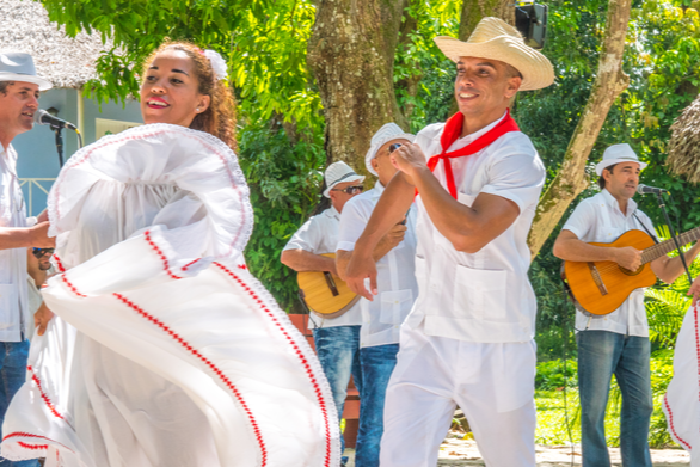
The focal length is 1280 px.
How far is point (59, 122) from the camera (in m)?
5.844
